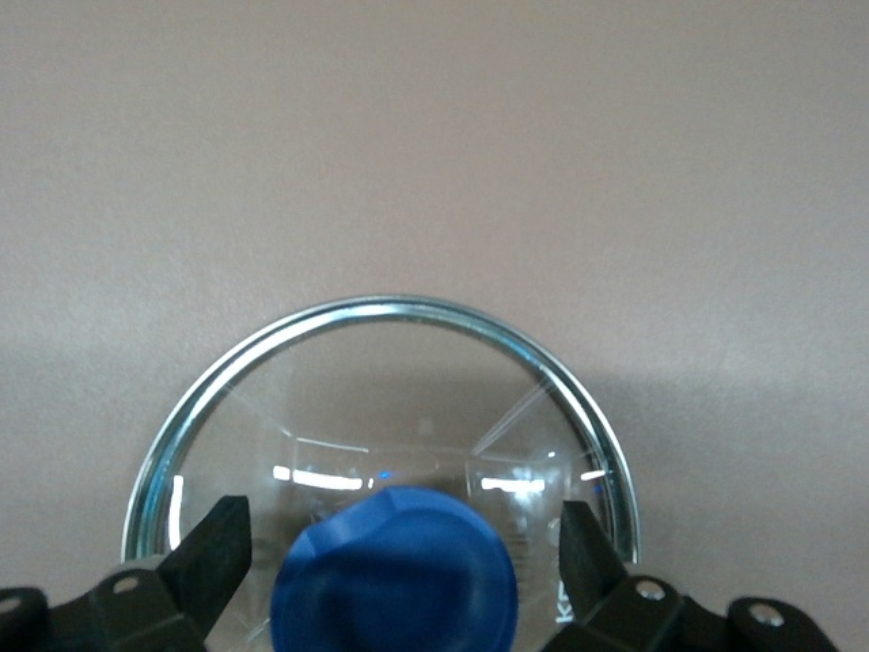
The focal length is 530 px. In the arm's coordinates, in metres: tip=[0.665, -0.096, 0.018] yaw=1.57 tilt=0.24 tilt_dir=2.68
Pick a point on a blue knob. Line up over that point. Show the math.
Blue knob: pixel (395, 575)
Spot straight below the gripper: (405, 530)
Offset right in the image ≈ -0.003 m
Offset up in the image ≈ -0.002 m
Image right, in the arm's axes = (cos(yaw), sin(yaw)) = (cos(1.57), sin(1.57)) = (0.001, 1.000)
Image up, in the arm's axes = (-sin(yaw), cos(yaw)) = (-1.000, 0.001)
Move = offset right * image right + offset up * image up = -0.003 * (0.001, 1.000) + (-0.002) * (-1.000, 0.001) = (0.002, -0.003) m
Target = tip + move = (0.665, -0.096) + (0.002, -0.003) = (0.667, -0.099) m
Length of the move = sqrt(0.002^2 + (-0.003)^2) = 0.004 m
Already lined up (within 0.02 m)? 0.004 < 0.02, so yes
